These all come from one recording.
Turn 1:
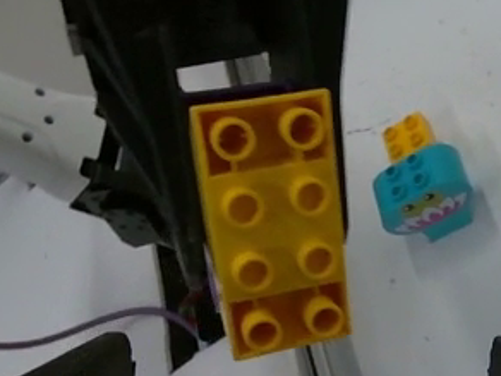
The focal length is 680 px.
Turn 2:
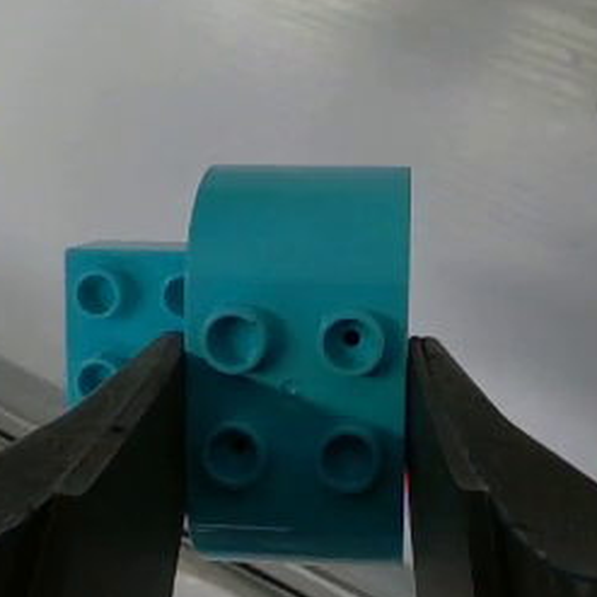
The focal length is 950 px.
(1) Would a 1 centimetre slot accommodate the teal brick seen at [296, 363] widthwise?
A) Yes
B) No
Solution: B)
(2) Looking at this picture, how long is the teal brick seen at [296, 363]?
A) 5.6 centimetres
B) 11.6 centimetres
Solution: A)
